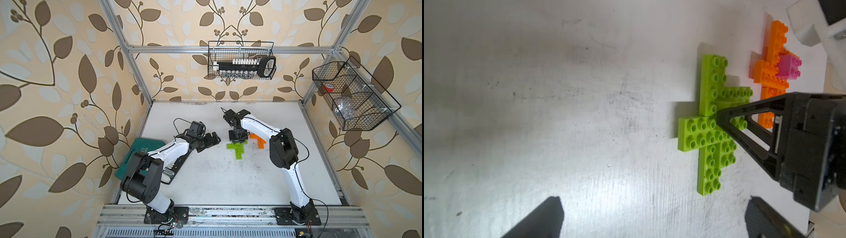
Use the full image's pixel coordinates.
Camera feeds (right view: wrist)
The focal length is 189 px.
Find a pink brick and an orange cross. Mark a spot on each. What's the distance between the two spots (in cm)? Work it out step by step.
Pink brick: pixel (788, 67), depth ≈ 28.6 cm
Orange cross: pixel (772, 70), depth ≈ 28.6 cm
Offset across the image ≈ 2.6 cm
Depth offset = 28.6 − 28.6 = 0.0 cm
Total distance = √(offset across the image² + depth offset²) = √(2.6² + 0.0²) = 2.6 cm
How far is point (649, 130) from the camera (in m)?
0.188
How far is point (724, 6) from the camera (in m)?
0.241
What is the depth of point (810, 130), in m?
0.136
